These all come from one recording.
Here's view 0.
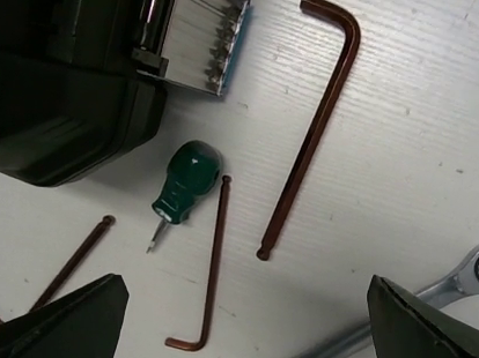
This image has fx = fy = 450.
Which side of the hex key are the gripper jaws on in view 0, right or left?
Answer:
Left.
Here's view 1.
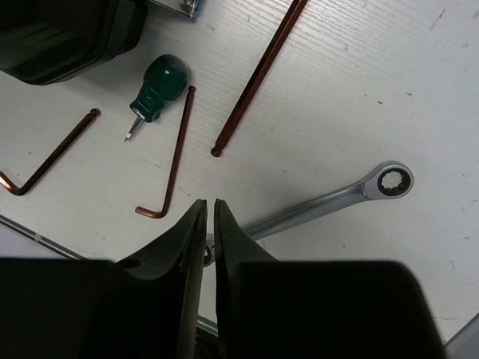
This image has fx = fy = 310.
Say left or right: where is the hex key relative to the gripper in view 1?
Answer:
Left.
